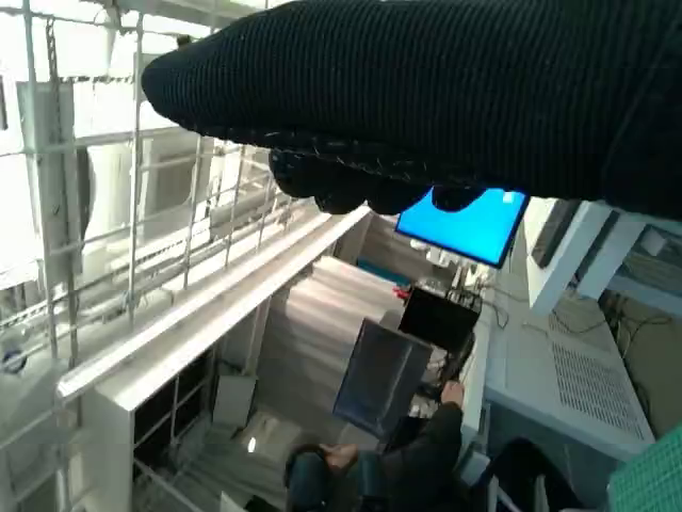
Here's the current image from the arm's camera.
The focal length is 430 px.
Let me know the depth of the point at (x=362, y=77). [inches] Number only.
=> 2.4
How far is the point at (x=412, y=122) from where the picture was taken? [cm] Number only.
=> 6.2
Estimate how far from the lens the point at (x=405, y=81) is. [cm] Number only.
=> 6.0
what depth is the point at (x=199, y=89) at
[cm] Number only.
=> 7.4
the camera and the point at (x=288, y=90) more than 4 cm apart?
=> Yes
